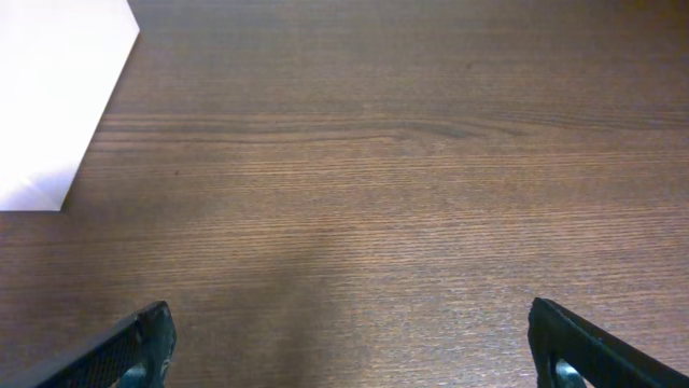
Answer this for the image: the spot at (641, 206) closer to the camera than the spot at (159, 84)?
yes
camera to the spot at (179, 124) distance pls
25.7 centimetres
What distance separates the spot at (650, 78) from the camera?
32.2 centimetres
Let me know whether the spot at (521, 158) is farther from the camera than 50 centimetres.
no
